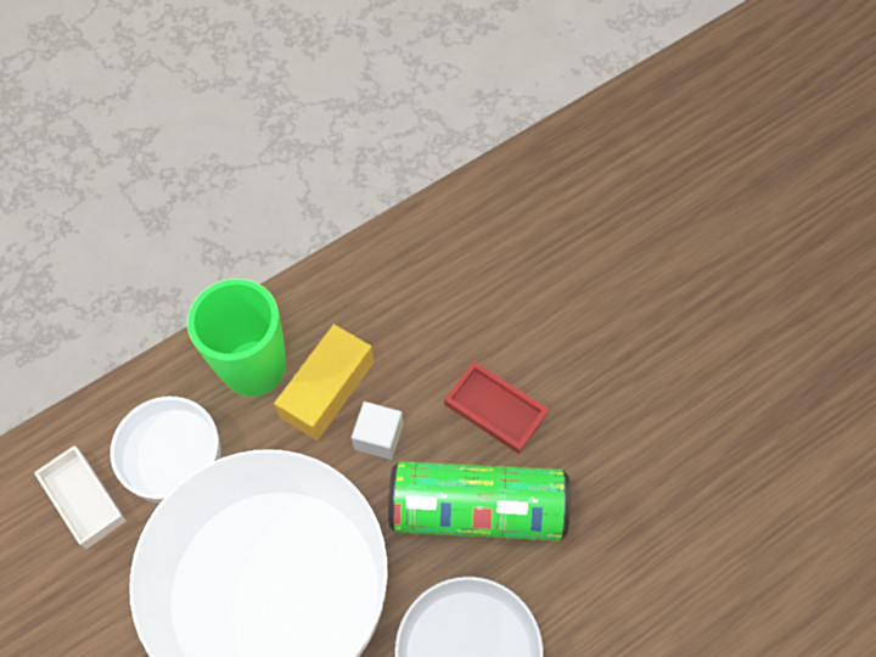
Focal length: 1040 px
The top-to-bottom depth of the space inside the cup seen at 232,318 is 9.0 cm.
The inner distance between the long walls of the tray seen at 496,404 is 3.4 cm.
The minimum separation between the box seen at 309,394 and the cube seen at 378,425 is 2.1 cm.
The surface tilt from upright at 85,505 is 90°.
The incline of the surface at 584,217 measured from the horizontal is 0°.
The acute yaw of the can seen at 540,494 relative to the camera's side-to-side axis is 3°.
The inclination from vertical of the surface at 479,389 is 90°.
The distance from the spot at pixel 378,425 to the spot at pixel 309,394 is 6.1 cm.
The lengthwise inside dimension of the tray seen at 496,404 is 6.6 cm.
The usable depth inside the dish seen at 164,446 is 2.0 cm.
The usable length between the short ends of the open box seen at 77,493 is 6.8 cm.
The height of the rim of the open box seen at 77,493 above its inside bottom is 1.4 cm.
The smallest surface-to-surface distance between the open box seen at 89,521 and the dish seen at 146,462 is 1.4 cm.
